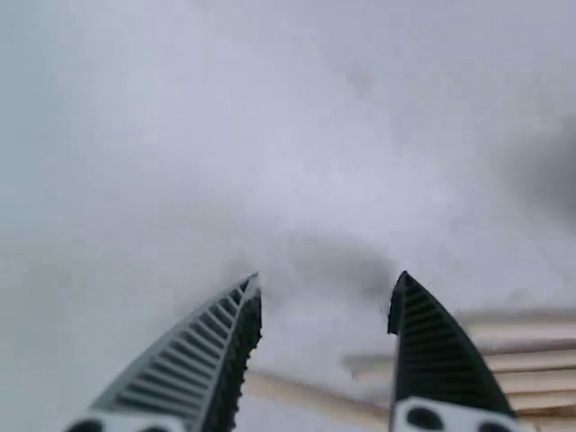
**the camera and the spot at pixel x=287, y=311 more than 200 millimeters apart? Return a boolean.**
False

**the camera and the spot at pixel x=357, y=40 more than 300 millimeters apart? Return a boolean.**
False

**the camera and the spot at pixel x=531, y=226 more than 60 millimeters apart? Return a boolean.**
True

**the camera and the spot at pixel x=142, y=104 more than 80 millimeters apart? Return a boolean.**
True

